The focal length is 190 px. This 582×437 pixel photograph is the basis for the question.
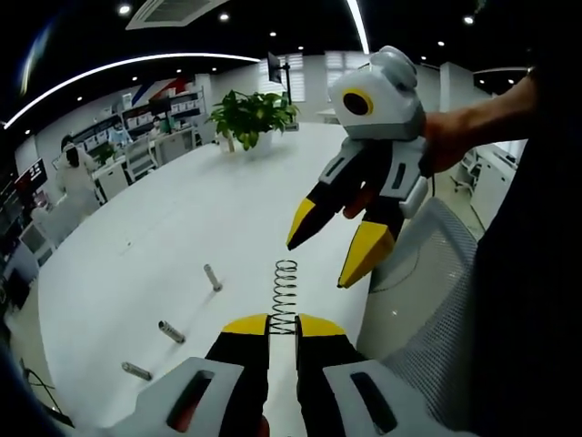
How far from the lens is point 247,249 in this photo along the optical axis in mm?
380

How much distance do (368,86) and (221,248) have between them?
0.38 meters

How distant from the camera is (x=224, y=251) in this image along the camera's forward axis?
37.9 cm

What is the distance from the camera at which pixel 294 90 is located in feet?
15.86

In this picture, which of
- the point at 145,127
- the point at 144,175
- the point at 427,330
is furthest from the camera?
the point at 145,127

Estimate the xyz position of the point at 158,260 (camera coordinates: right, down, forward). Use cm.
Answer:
(-28.9, 7.5, 36.2)

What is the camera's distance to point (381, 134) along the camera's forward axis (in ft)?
0.46

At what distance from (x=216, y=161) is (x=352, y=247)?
3.016 ft

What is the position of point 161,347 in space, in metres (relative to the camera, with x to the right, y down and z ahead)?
(-0.196, 0.188, 0.211)

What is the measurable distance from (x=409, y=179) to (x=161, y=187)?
2.913ft

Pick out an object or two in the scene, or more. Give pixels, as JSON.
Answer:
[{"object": "spring", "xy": [286, 291]}]

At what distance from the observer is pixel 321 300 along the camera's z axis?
280mm

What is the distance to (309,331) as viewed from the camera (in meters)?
0.08

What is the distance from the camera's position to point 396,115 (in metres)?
0.11

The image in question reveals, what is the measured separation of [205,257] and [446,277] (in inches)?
16.45

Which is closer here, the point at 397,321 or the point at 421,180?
the point at 421,180

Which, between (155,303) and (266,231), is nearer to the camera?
(155,303)

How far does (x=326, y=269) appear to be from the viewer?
32.8cm
